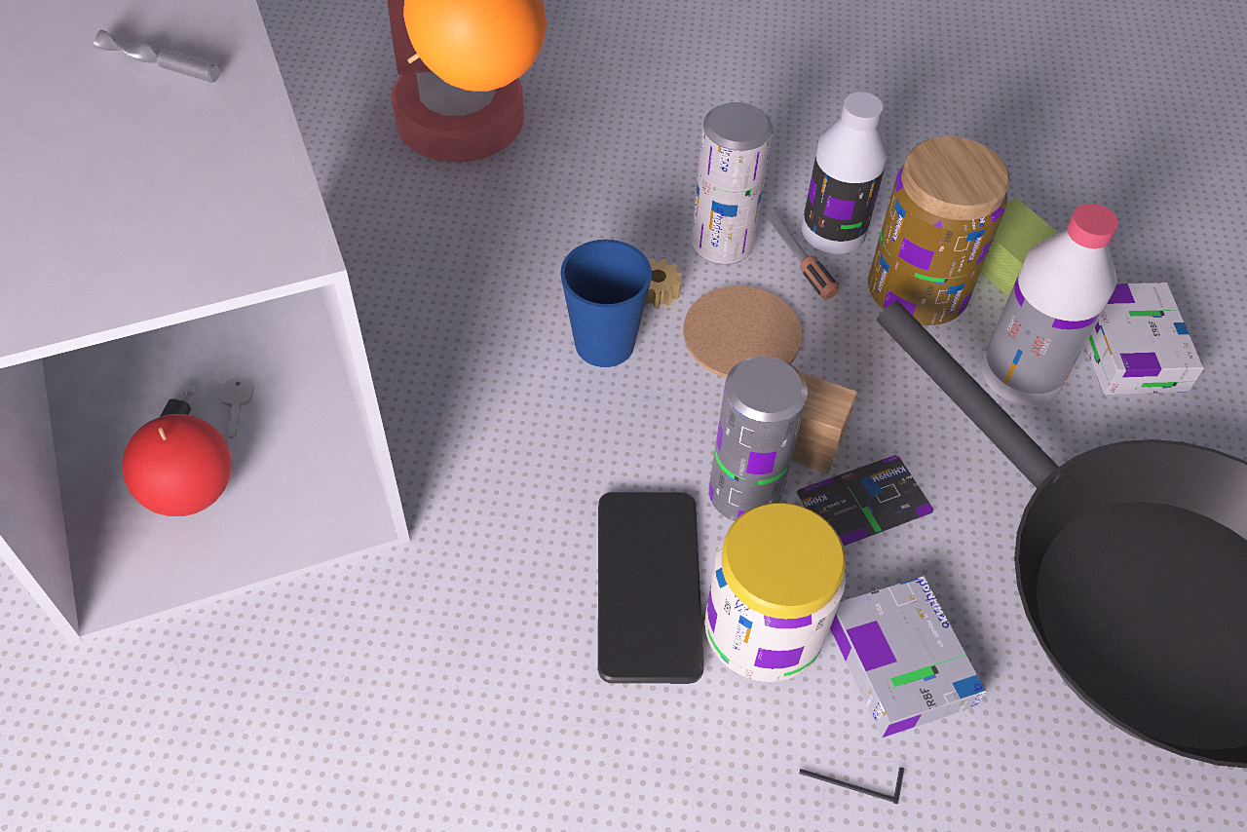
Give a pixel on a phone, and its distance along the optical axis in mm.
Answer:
(649, 588), 831 mm

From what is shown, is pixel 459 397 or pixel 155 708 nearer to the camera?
pixel 155 708

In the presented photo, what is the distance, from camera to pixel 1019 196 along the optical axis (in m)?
1.075

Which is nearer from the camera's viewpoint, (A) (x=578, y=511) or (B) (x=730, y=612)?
(B) (x=730, y=612)

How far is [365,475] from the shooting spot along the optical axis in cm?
87.9

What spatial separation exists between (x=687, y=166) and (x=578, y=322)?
9.86 inches

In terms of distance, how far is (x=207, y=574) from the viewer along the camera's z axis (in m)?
0.830

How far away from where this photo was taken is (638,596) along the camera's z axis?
0.828 metres

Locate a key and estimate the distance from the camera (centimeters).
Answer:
[236, 399], 91.1 centimeters

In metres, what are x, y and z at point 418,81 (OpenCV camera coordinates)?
(-0.178, -0.291, 1.058)

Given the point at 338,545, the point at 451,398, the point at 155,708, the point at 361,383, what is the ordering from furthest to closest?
the point at 451,398 → the point at 338,545 → the point at 155,708 → the point at 361,383

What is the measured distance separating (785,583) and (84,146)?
472 millimetres

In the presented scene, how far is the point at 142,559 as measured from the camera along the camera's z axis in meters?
0.835

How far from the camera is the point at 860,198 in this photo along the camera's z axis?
38.51 inches

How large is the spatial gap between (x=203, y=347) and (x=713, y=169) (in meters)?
0.419

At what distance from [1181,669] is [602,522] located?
0.401m

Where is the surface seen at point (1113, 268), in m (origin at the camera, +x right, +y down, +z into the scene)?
(0.342, -0.103, 0.850)

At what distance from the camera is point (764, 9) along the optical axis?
4.009 ft

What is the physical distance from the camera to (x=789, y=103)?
1.139 meters
